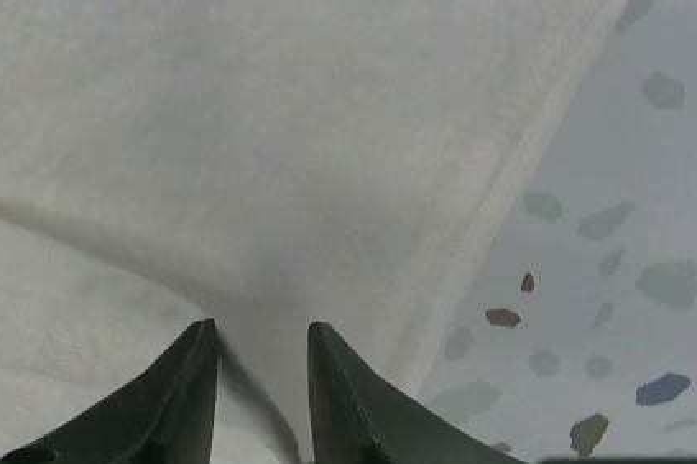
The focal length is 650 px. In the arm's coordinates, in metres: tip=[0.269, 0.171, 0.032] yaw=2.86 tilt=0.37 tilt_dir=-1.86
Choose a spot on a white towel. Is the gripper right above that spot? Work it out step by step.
White towel: at (64, 106)
Where the gripper would land: (260, 281)
Gap right in the picture ≈ -0.044 m
Gap up in the picture ≈ 0.048 m
Picture right, in the arm's axes = (cos(yaw), sin(yaw)) = (cos(2.86), sin(2.86)) = (-0.961, 0.278)
Picture up, in the arm's axes = (-sin(yaw), cos(yaw)) = (-0.278, -0.961)
Move = gap right × picture right + gap up × picture up = -0.044 × (-0.961, 0.278) + 0.048 × (-0.278, -0.961) = (0.029, -0.058) m
Target = tip + move = (0.269, 0.171) + (0.029, -0.058) = (0.298, 0.113) m
Length of the move = √(0.029² + (-0.058)²) = 0.065 m
Lined up (within 0.02 m)? 0.065 ≥ 0.02, so no
